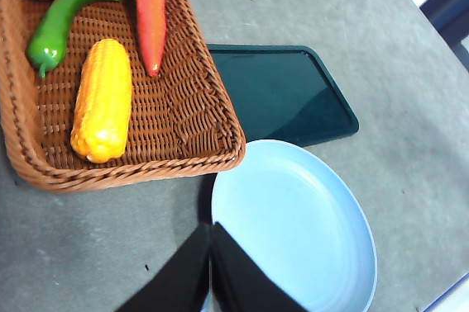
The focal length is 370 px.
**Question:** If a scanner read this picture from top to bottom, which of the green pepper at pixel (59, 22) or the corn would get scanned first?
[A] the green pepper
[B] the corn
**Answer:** [A] the green pepper

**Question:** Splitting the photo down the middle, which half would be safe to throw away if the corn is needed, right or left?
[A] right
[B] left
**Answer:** [A] right

